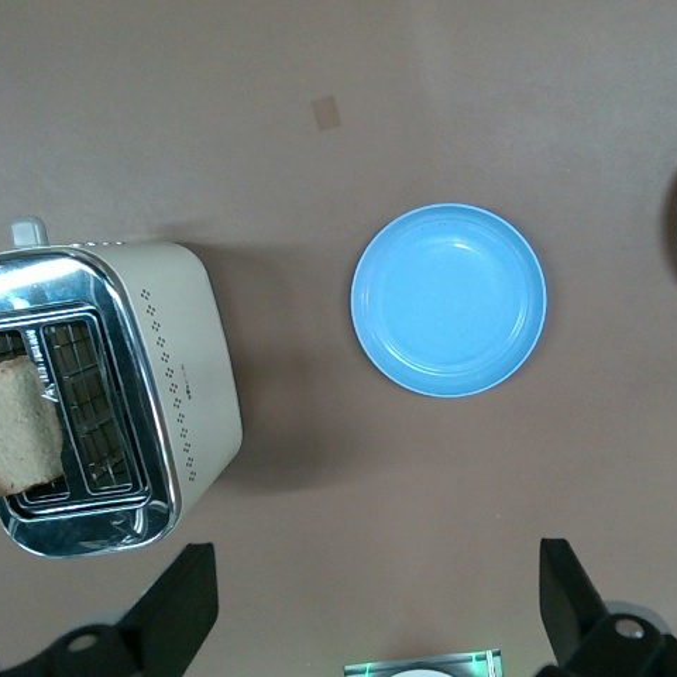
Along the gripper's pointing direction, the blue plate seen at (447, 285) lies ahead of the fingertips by 41.6 cm.
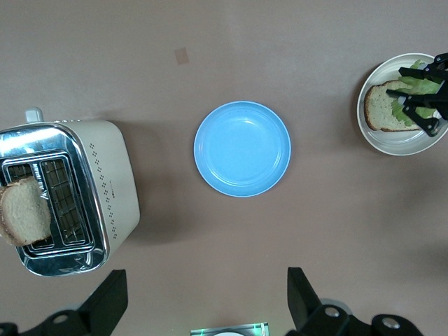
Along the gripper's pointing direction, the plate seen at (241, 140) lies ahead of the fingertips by 41.5 cm.
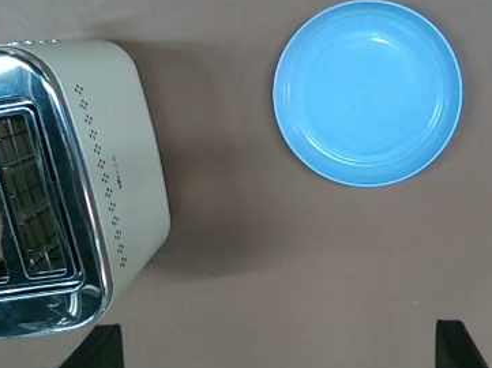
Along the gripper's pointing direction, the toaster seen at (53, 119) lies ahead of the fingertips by 25.8 cm.
